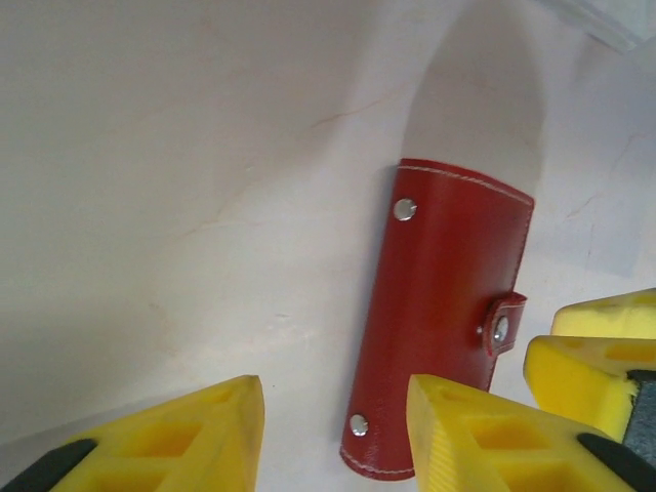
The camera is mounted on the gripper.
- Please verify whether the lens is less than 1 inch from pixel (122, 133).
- No.
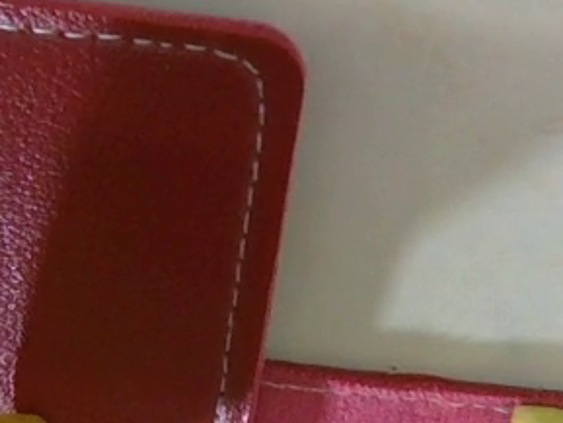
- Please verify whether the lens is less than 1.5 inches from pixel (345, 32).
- No.
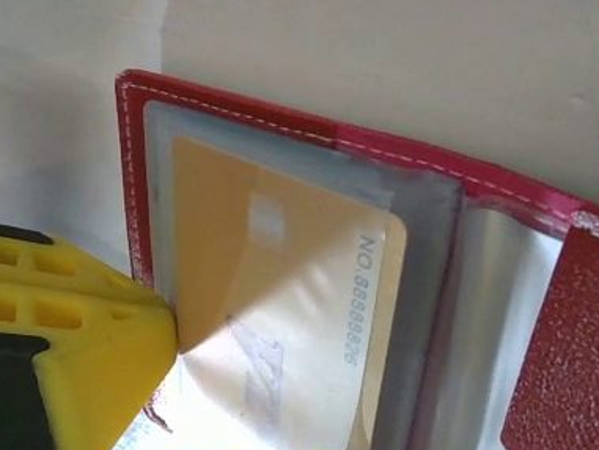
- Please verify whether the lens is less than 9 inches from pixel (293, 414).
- Yes.
